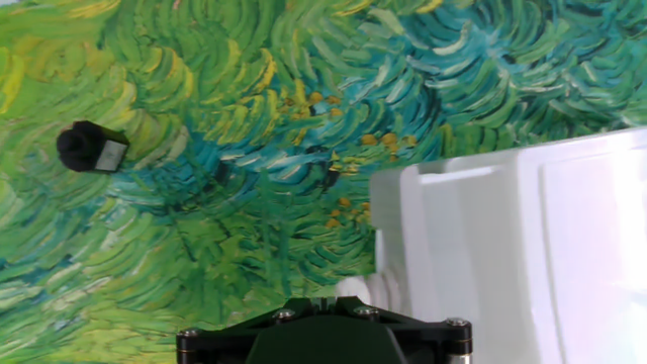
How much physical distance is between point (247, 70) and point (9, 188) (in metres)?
0.232

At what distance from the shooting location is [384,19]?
44.5cm

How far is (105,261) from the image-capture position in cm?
41.0

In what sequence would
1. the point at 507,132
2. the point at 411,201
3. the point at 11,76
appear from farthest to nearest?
the point at 507,132 > the point at 11,76 > the point at 411,201

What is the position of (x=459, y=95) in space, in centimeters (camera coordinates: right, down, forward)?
(13.2, -9.2, 45.6)

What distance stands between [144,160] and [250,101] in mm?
110

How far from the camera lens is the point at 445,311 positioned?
0.348m

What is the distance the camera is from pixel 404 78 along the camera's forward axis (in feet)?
1.471

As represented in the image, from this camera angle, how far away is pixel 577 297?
0.266m

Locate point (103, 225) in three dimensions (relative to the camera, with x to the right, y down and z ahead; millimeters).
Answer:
(-200, 34, 409)

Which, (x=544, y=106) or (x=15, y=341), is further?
(x=544, y=106)

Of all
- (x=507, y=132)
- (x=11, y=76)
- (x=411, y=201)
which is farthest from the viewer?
(x=507, y=132)

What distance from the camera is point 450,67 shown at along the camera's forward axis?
454 mm

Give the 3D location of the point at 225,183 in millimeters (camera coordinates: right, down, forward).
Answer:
(-95, -4, 424)

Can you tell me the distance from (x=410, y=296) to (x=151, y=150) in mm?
275

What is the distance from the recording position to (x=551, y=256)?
10.36 inches

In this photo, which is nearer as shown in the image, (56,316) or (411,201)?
(411,201)

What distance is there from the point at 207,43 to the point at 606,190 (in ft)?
1.120

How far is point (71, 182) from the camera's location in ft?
1.329

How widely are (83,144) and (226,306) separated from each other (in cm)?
18.9

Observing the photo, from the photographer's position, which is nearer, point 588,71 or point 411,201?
point 411,201

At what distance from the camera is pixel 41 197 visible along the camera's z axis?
1.318ft

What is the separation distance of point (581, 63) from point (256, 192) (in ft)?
1.177
